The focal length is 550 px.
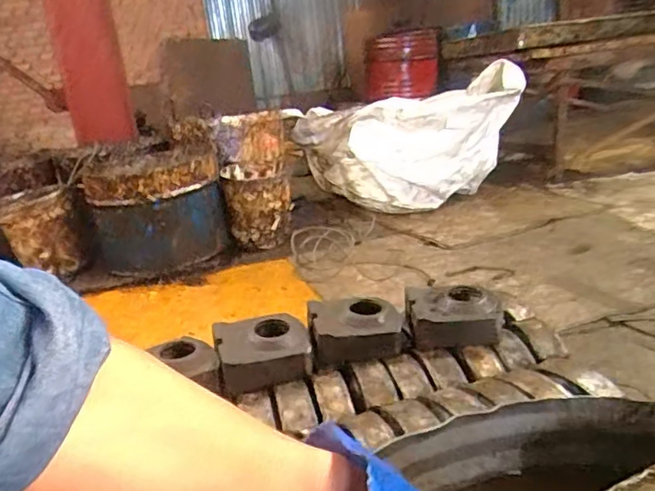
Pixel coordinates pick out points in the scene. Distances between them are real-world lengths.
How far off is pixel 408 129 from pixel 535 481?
2.38 metres

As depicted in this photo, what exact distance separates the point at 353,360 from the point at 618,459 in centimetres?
61.1

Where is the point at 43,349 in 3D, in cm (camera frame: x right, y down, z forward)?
(-13.7, 5.0, 25.9)

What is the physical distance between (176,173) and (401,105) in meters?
1.17

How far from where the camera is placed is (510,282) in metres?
1.97

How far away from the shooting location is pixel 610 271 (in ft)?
6.36

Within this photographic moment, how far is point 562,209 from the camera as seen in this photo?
269.0 centimetres

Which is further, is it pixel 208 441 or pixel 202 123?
pixel 202 123

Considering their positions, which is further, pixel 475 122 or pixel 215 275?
pixel 475 122

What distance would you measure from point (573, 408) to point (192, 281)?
1909 mm

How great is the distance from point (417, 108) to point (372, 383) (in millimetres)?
1932

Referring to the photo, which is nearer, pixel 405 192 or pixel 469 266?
pixel 469 266

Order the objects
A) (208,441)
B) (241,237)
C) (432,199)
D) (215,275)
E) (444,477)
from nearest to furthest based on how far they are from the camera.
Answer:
(208,441), (444,477), (215,275), (241,237), (432,199)

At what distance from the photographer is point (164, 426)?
1.016 feet

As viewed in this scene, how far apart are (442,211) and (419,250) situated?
0.55 m

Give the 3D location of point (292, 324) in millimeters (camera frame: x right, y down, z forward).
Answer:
(-73, 165, 1155)

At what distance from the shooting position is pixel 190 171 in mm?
2348

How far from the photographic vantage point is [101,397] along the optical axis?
296mm

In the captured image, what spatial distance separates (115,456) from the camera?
0.29m

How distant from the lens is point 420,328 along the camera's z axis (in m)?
1.16

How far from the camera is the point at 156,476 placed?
299 millimetres

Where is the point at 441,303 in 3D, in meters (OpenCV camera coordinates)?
(0.241, 0.122, 1.177)

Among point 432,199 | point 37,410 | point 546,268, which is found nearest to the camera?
point 37,410
